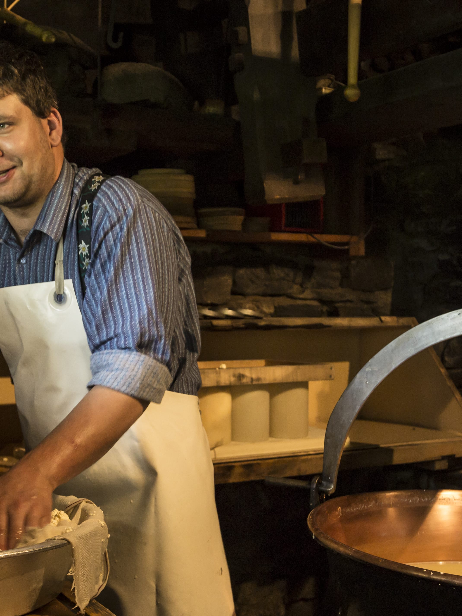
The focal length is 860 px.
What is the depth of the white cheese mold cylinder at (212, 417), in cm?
355.9
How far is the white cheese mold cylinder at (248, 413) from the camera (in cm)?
366.8
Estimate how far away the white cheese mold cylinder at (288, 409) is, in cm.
378.5
